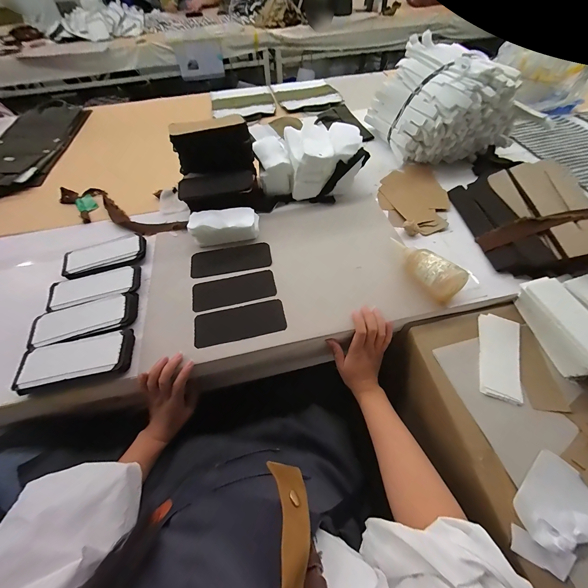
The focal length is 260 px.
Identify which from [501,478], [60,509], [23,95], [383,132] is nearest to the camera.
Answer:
[60,509]

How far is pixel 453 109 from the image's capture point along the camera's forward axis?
0.603 meters

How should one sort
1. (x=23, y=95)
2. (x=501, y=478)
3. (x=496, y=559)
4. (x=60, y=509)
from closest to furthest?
1. (x=496, y=559)
2. (x=60, y=509)
3. (x=501, y=478)
4. (x=23, y=95)

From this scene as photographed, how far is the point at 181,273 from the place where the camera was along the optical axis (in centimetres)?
54.4

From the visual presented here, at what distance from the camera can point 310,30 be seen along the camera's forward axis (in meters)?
1.613

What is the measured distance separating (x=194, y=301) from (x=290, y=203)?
347mm

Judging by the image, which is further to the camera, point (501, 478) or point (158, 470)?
point (158, 470)

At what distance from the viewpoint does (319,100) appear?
0.961 m

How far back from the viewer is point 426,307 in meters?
0.469

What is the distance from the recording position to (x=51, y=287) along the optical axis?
0.508 metres

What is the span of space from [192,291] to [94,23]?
2.020m

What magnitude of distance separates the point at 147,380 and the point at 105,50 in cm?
190.4

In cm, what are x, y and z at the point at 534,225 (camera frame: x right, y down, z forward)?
(46.5, -13.3, 50.4)

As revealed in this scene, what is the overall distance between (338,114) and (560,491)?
1.063 metres

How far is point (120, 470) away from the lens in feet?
1.230

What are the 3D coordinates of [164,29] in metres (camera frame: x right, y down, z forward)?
(-0.796, -1.624, 1.598)

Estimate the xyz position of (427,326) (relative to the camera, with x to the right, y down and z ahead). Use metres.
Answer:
(0.248, 0.060, 0.484)

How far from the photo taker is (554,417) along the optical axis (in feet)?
1.264

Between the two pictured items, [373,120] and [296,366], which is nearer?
[296,366]

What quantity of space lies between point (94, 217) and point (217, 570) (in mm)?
764

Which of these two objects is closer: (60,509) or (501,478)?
(60,509)

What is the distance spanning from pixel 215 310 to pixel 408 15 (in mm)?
2358

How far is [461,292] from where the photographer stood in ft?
1.622
